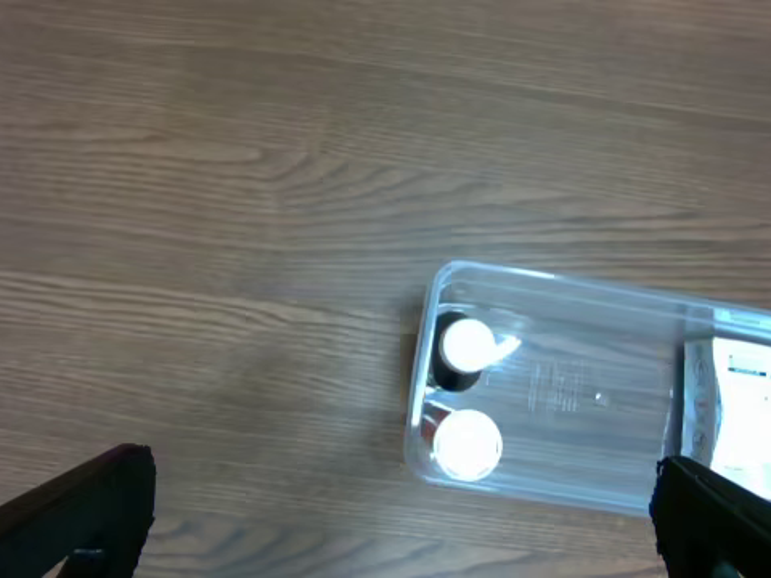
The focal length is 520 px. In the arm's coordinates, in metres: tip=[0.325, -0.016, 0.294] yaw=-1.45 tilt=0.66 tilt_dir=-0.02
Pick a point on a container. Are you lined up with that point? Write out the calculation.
Container: pixel (577, 390)
Spot straight below the gripper: (354, 411)
Error right in the image ≈ 0.174 m
Error up in the image ≈ 0.016 m
Image right, in the arm's axes = (cos(yaw), sin(yaw)) = (cos(-1.45), sin(-1.45)) = (0.121, -0.993)
Image up, in the arm's axes = (-sin(yaw), cos(yaw)) = (0.993, 0.121)
Move = error right × image right + error up × image up = 0.174 × (0.121, -0.993) + 0.016 × (0.993, 0.121) = (0.037, -0.171) m
Target = tip + move = (0.325, -0.016) + (0.037, -0.171) = (0.362, -0.187) m
Length of the move = √(0.037² + (-0.171)²) = 0.175 m
Lined up (within 0.02 m)? 0.175 ≥ 0.02, so no
